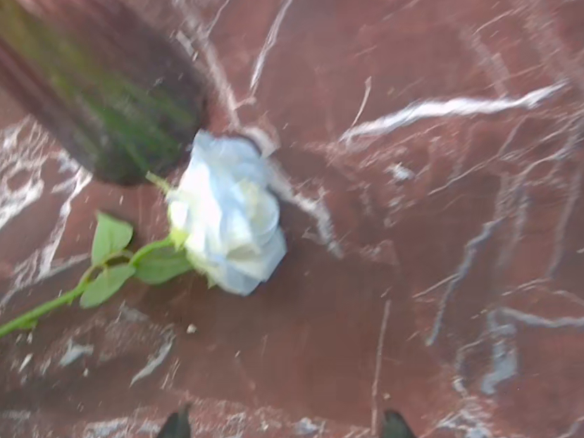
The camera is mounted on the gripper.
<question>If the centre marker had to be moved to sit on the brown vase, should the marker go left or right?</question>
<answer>Left.</answer>
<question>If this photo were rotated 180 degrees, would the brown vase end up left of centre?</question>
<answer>No.</answer>
